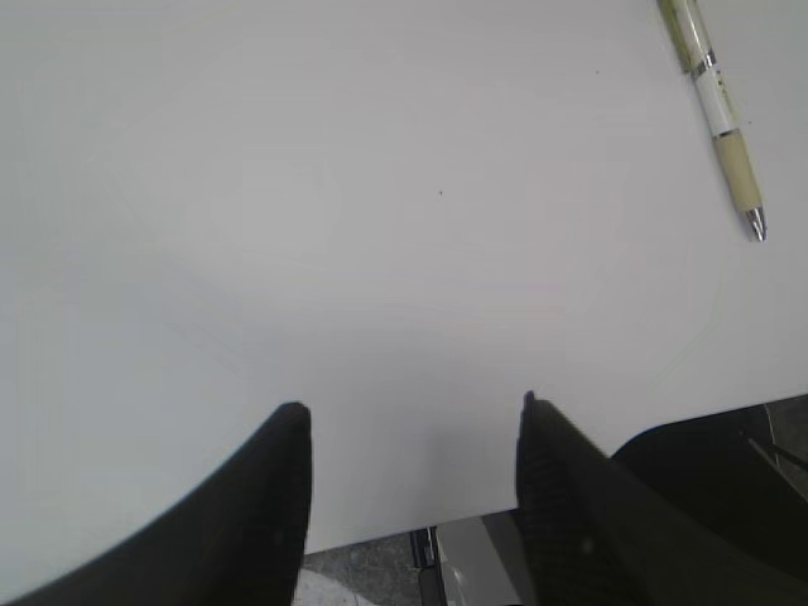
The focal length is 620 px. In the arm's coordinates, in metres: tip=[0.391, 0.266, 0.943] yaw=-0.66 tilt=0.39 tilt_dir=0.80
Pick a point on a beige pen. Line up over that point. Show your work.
Beige pen: at (688, 32)
Going straight down, the gripper lands at: (393, 356)
Gap right in the image ≈ 0.141 m
Gap up in the image ≈ 0.158 m
Image right, in the arm's axes = (cos(yaw), sin(yaw)) = (cos(-0.66), sin(-0.66)) = (0.790, -0.613)
Image up, in the arm's axes = (-sin(yaw), cos(yaw)) = (0.613, 0.790)
Move = gap right × image right + gap up × image up = 0.141 × (0.790, -0.613) + 0.158 × (0.613, 0.790) = (0.208, 0.038) m
Target = tip + move = (0.391, 0.266) + (0.208, 0.038) = (0.599, 0.304) m
Length of the move = √(0.208² + 0.038²) = 0.211 m
Already lined up (within 0.02 m)? 0.211 ≥ 0.02, so no
